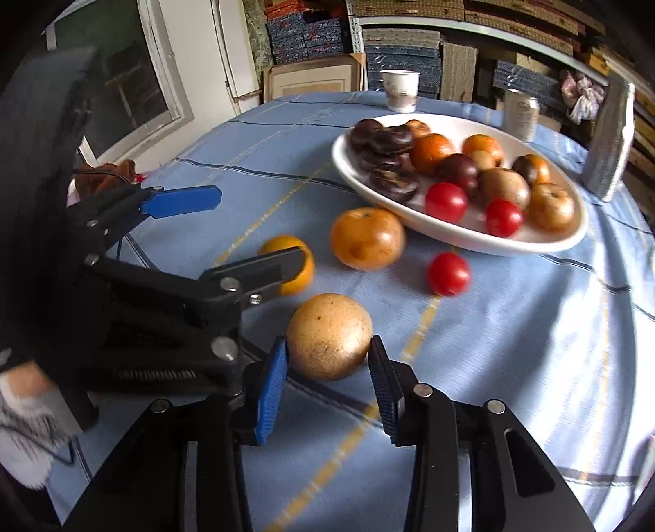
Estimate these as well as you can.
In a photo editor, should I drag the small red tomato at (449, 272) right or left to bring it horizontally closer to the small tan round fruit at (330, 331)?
left
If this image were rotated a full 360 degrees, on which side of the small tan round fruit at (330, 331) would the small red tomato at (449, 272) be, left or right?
right
